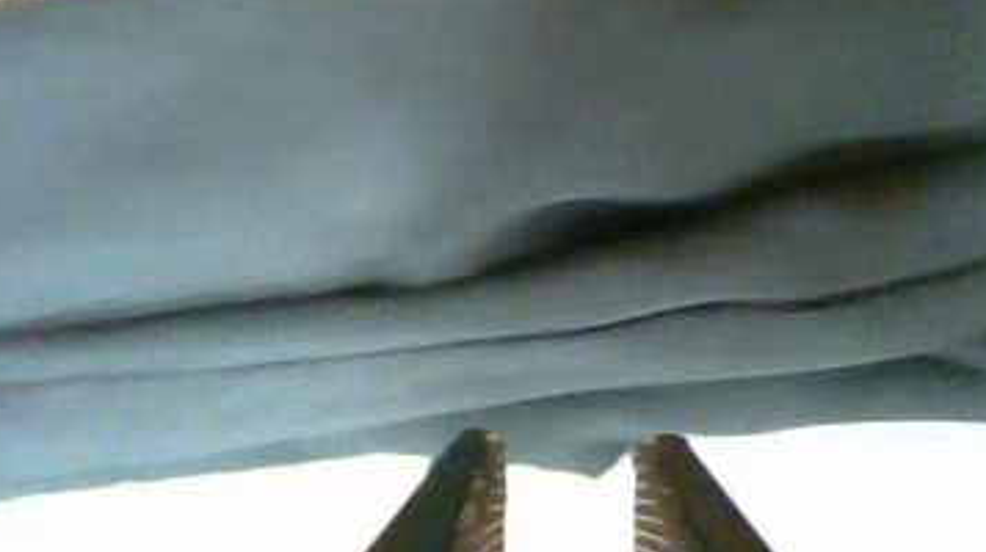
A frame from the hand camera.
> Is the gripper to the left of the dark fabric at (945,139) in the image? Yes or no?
Yes.
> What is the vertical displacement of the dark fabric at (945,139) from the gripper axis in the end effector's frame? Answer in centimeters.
A correction of 0.8 cm up.
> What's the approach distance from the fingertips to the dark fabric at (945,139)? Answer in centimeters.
Looks like 7.1 cm.
